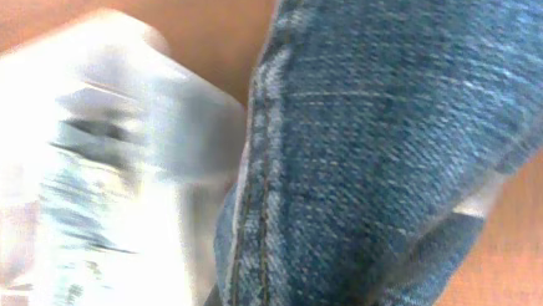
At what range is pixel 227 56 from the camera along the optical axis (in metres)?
0.346

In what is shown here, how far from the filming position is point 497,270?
0.246 m

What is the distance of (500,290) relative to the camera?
0.804 feet

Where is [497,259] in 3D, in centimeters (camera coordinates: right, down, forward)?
(13.6, 6.4, 24.7)

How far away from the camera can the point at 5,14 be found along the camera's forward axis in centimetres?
51.1

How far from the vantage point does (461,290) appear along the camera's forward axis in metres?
0.254

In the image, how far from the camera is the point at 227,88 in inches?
13.46

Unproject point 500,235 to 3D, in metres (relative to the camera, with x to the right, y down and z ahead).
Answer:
(0.138, 0.050, 0.247)

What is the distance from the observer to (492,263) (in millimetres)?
248

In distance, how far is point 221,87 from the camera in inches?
13.61

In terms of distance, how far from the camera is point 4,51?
506mm
